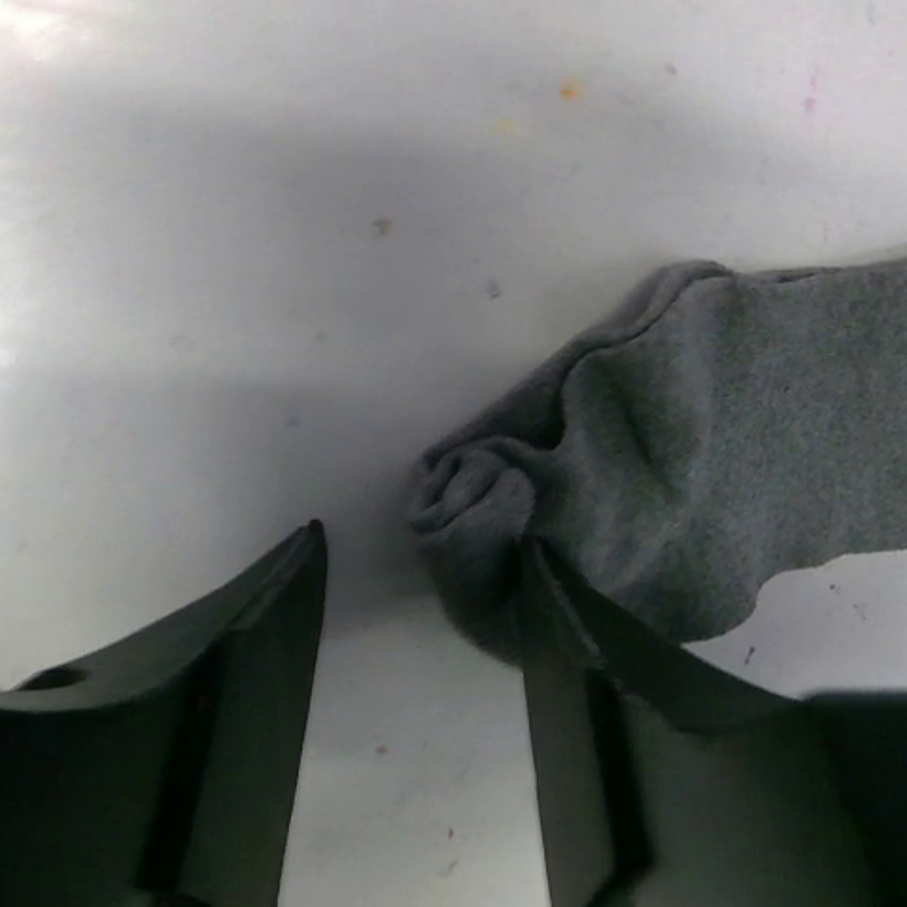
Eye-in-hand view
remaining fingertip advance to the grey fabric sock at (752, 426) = 41 millimeters.
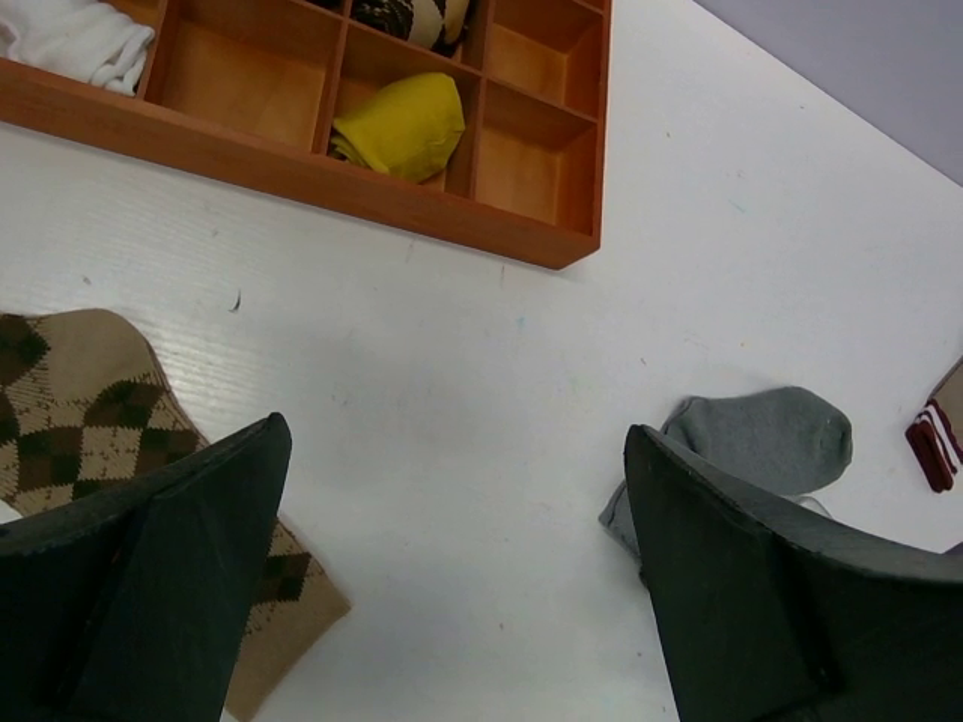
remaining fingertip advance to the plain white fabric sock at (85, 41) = 204 millimeters.
